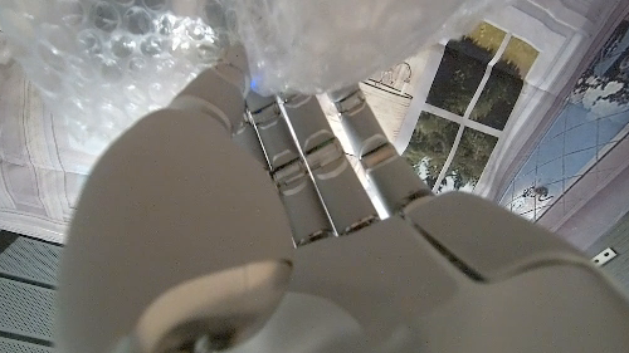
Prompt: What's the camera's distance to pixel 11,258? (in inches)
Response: 42.8 inches

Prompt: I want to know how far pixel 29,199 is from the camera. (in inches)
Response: 19.3 inches

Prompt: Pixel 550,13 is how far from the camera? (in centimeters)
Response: 43.9 centimeters

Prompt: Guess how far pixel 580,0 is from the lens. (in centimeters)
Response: 44.2 centimeters

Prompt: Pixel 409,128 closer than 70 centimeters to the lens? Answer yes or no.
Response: Yes

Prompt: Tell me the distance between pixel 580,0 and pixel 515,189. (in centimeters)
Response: 29.7 centimeters

